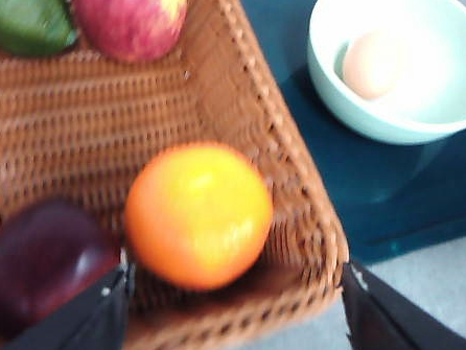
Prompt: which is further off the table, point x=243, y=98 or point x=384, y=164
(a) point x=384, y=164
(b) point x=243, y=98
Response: b

